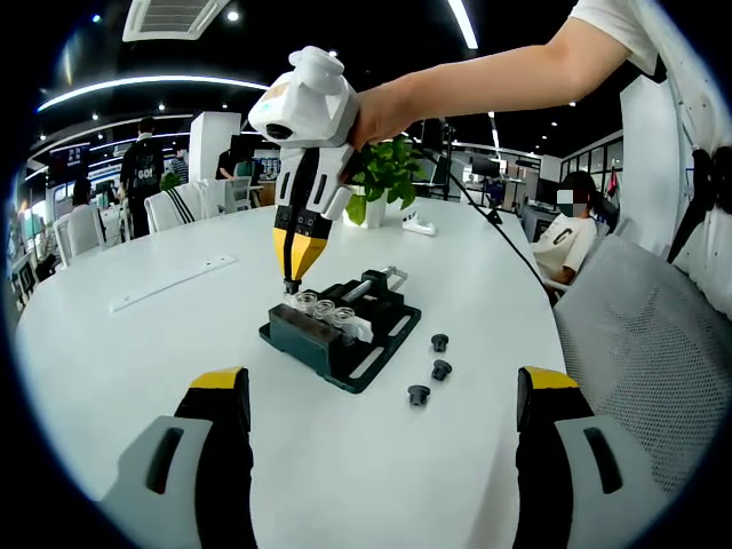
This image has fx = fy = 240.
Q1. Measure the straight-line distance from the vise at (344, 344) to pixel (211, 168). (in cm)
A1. Roughly 586.5 cm in a straight line.

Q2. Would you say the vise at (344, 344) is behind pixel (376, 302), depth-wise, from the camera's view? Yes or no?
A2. No.

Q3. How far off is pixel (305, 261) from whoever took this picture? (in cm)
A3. I'd say 21.6 cm.

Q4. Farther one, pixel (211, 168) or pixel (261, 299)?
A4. Farther: pixel (211, 168)

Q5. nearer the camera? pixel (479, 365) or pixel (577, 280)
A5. The nearer one is pixel (479, 365).

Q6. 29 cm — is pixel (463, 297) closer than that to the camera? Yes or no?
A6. No.

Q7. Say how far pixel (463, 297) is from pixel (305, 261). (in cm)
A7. It comes to 25.7 cm.

